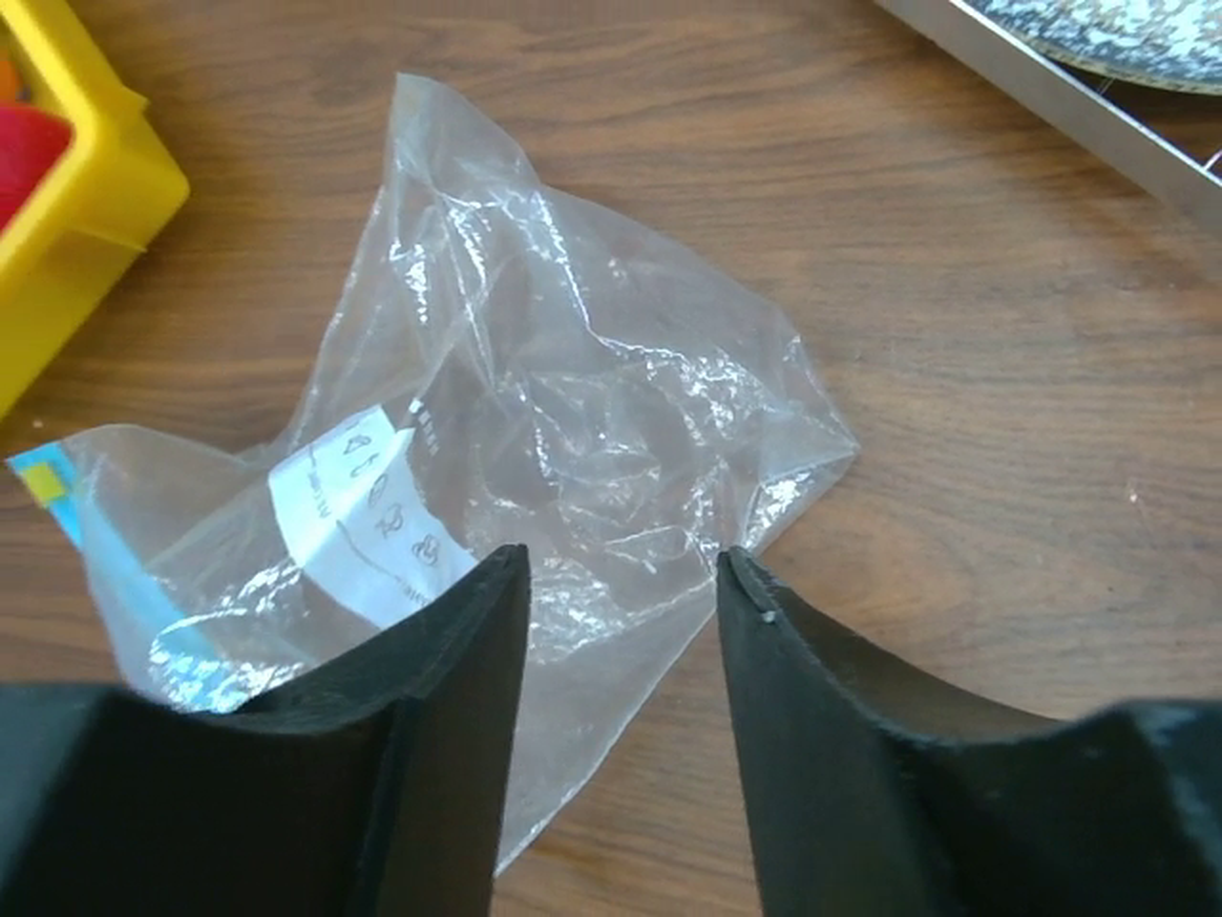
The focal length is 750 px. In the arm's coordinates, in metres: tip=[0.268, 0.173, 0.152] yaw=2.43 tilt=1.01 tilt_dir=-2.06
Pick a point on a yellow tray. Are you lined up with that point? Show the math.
Yellow tray: pixel (117, 186)
Where the gripper would land if it went straight down: (748, 553)
Error right in the picture: about -0.272 m
Error up in the picture: about 0.165 m
Picture right, in the arm's axes = (cos(yaw), sin(yaw)) = (cos(2.43), sin(2.43)) = (-0.757, 0.653)
Picture up, in the arm's axes = (-sin(yaw), cos(yaw)) = (-0.653, -0.757)
Move = error right * picture right + error up * picture up = -0.272 * (-0.757, 0.653) + 0.165 * (-0.653, -0.757) = (0.098, -0.303) m
Target = tip + move = (0.268, 0.173) + (0.098, -0.303) = (0.366, -0.130) m
Length of the move = sqrt(0.098^2 + (-0.303)^2) = 0.318 m
Lined up (within 0.02 m)? 0.318 >= 0.02, so no
